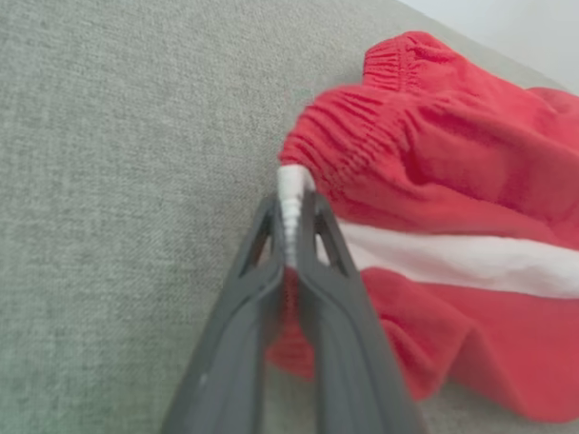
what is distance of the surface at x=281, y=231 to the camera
9.2 centimeters
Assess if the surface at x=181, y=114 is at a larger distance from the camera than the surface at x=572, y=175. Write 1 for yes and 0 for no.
0
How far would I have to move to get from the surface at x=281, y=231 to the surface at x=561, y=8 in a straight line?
76.7 centimeters
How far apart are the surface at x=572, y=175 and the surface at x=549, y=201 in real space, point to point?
1.3 centimeters
